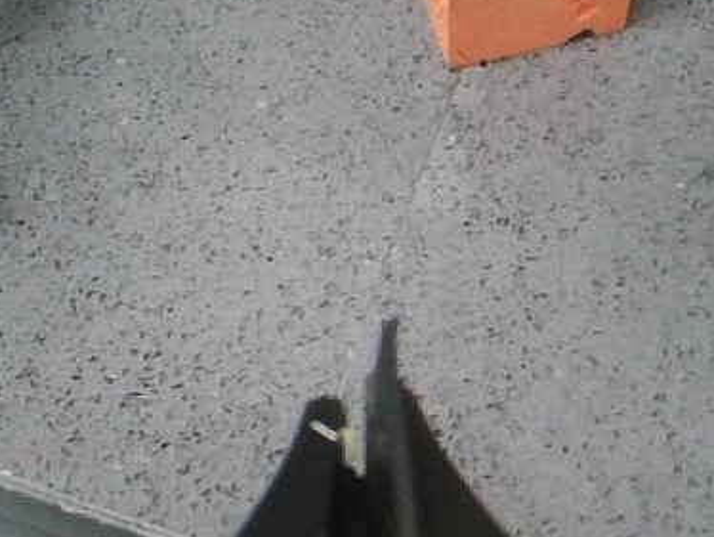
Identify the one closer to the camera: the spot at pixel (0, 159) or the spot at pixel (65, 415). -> The spot at pixel (65, 415)
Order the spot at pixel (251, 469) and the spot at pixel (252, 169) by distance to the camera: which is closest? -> The spot at pixel (251, 469)
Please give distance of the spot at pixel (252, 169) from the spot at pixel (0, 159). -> 8.7 cm
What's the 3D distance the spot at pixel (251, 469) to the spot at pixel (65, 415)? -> 5.5 cm
